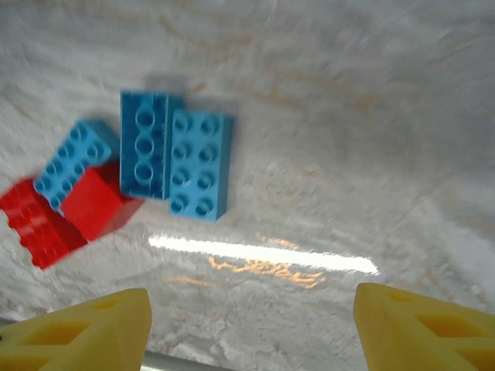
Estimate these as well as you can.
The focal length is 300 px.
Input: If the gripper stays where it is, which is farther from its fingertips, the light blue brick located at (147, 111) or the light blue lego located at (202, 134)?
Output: The light blue brick
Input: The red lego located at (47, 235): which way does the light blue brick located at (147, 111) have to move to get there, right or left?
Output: Left
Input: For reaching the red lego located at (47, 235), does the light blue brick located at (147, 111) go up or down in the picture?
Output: Down
